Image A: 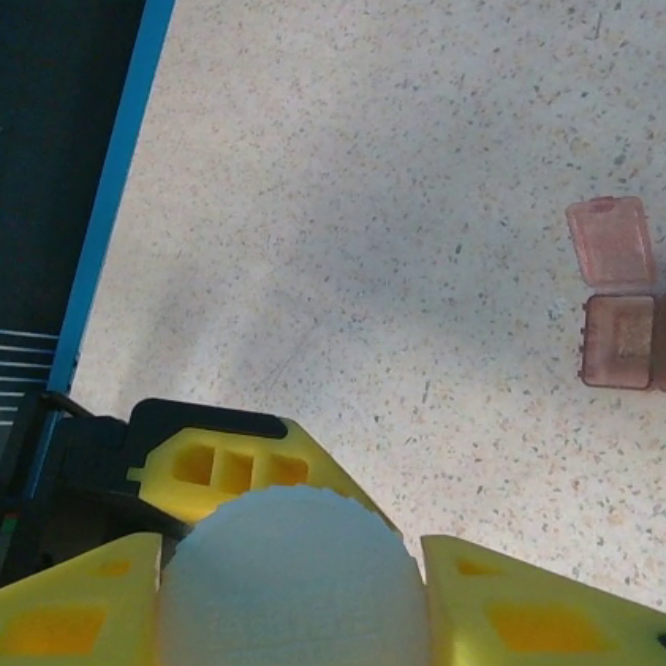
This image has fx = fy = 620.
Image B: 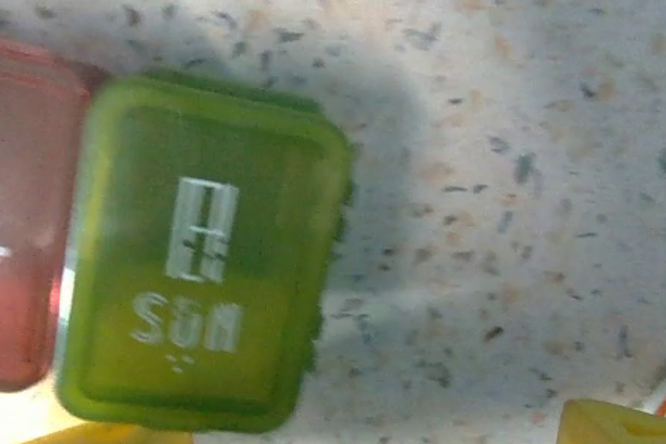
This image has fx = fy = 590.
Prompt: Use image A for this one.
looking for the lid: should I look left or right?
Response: right

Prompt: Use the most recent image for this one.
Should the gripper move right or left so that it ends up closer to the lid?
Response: left

